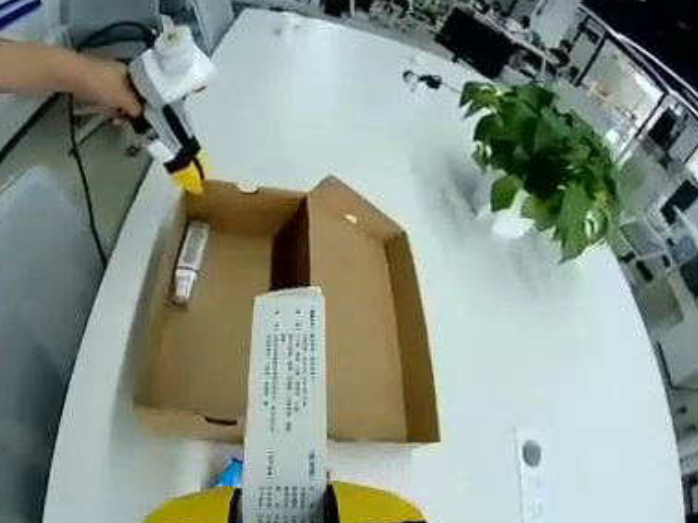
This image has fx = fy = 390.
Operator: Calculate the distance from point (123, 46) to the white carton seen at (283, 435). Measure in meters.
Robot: 2.102 meters.
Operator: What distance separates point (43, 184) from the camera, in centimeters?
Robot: 31.6 centimeters.
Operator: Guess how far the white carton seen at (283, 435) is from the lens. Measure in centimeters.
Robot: 11.2 centimeters.
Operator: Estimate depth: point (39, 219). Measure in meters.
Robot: 0.314 meters.
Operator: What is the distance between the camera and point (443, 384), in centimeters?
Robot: 48.1 centimeters.
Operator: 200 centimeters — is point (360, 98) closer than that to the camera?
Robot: Yes.
